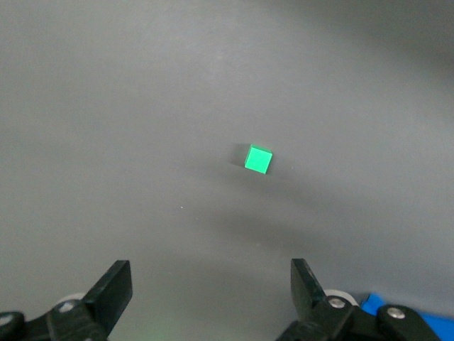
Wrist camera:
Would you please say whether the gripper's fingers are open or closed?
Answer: They are open.
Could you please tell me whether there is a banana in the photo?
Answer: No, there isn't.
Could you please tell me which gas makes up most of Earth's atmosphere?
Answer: Nitrogen
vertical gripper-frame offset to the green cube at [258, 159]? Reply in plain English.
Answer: 0.059m up.
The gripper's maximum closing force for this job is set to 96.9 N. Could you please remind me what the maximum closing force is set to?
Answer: 96.9 N
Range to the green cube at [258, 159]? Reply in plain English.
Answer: Roughly 0.463m from the viewpoint.
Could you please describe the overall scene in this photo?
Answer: A small bright green cube sits on a plain grey surface. The two black fingers of a gripper reach in from the bottom edge, with silver screws visible on them. A bit of something blue shows in the lower right corner.
